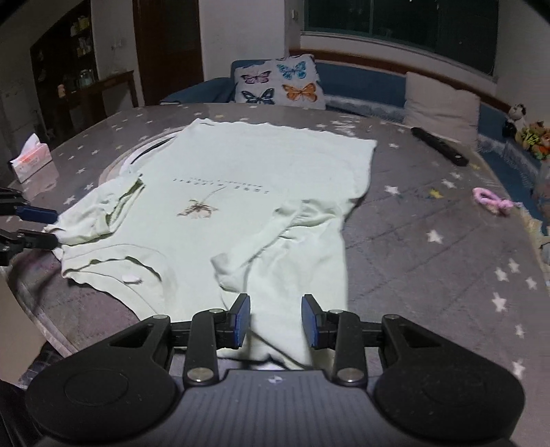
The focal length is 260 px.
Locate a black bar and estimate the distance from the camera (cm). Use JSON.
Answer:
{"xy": [438, 146], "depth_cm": 43.6}

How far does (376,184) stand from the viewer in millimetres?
329

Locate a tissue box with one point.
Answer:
(31, 163)

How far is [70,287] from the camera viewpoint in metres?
0.203

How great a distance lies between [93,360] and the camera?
0.052 metres

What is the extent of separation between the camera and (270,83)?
1.503m

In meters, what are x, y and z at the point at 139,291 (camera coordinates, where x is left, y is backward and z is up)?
(0.121, -0.202, -0.047)

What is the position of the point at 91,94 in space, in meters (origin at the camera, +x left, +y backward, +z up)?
(1.833, -1.752, 1.445)

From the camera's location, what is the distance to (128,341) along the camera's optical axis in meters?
0.072

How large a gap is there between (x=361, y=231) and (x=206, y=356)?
226mm

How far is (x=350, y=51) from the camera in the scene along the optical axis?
1882 millimetres

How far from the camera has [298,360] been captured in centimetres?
14.0

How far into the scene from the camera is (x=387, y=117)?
158.5 centimetres

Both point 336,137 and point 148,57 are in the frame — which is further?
point 148,57

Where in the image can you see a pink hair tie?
[490,199]

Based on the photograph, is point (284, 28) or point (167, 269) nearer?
point (167, 269)

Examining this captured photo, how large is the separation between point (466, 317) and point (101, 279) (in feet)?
1.143

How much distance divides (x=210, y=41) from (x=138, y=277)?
2.380 m

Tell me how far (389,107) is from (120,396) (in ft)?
6.571

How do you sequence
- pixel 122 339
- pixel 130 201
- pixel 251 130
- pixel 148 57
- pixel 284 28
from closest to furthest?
1. pixel 122 339
2. pixel 130 201
3. pixel 251 130
4. pixel 284 28
5. pixel 148 57
